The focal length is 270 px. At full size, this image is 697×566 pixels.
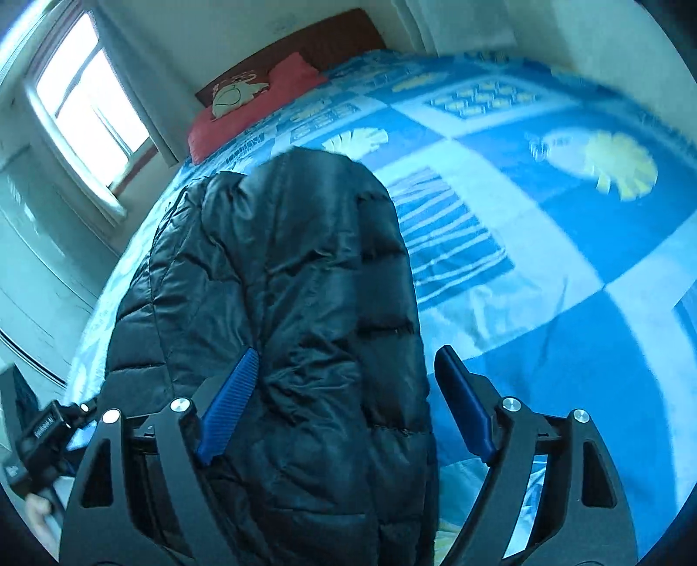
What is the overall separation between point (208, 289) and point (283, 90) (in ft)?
4.384

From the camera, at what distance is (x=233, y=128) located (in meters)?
1.092

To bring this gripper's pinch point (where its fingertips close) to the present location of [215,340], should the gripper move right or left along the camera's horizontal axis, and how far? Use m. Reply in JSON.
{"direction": "left", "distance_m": 0.067}

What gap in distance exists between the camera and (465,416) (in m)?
0.075

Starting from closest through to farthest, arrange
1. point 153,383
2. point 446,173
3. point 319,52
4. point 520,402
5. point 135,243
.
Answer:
point 520,402, point 153,383, point 446,173, point 135,243, point 319,52

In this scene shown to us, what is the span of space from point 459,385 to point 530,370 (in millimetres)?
62

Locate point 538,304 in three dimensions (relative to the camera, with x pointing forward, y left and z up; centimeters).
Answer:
(12.6, -10.9, -1.4)

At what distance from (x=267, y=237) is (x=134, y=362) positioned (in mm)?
110

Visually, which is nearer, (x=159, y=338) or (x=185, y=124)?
(x=159, y=338)

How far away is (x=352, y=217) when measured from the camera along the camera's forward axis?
0.440 feet

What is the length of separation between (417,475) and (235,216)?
0.535ft

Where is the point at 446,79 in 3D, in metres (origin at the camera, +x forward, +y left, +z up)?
(0.421, -0.206, 0.425)

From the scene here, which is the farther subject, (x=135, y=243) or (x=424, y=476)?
(x=135, y=243)

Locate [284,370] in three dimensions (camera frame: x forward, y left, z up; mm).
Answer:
(106, 27, -38)

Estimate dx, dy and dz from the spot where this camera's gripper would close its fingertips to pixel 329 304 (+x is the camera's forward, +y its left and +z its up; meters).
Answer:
(-0.014, 0.009, 0.026)

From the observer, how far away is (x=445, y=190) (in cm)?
21.4

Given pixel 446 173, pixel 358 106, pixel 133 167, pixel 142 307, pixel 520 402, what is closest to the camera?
pixel 520 402

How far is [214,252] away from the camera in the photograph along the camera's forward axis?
14.2 centimetres

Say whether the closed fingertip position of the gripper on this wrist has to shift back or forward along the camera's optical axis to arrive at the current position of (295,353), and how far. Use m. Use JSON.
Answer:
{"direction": "back", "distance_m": 0.021}

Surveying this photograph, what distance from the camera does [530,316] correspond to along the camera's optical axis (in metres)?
0.125

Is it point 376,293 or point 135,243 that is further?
point 135,243

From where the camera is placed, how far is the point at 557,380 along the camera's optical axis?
9.8cm

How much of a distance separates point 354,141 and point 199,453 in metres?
0.412

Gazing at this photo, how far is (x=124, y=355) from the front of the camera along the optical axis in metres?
0.115

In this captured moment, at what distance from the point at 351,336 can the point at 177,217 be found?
151 millimetres

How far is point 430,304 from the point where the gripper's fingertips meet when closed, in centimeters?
6.3

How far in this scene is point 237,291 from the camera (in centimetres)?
13.2
